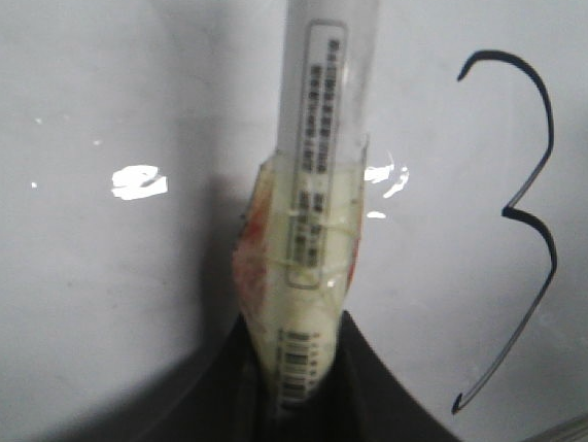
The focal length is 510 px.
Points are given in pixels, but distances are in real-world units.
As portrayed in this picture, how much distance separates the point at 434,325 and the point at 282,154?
0.320 ft

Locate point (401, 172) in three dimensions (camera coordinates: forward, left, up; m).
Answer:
(0.142, -0.030, 0.014)

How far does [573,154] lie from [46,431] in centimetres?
17.9

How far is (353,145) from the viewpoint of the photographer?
0.281 feet

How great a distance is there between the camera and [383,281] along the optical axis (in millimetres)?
147

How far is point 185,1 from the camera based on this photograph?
10.6cm

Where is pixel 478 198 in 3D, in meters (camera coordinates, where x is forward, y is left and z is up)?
(0.160, -0.058, 0.007)

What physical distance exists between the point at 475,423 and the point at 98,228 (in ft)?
0.475

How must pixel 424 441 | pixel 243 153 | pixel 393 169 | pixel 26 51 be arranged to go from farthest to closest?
1. pixel 393 169
2. pixel 243 153
3. pixel 26 51
4. pixel 424 441

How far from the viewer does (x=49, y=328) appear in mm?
106

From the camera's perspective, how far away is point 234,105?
4.54 inches

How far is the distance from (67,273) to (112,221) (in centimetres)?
1.4

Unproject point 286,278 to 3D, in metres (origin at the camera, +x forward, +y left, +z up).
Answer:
(0.088, 0.001, -0.010)

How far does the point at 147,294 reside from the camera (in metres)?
0.114

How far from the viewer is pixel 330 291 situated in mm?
89

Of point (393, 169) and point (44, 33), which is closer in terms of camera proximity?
point (44, 33)

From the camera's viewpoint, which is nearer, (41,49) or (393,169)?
(41,49)

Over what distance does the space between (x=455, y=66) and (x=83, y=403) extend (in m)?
0.128

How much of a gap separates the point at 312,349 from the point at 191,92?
0.197 ft

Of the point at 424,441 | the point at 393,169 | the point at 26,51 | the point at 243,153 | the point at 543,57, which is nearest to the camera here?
the point at 424,441

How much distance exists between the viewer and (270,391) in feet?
0.309

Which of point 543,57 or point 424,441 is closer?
point 424,441

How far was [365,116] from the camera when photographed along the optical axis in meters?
0.130
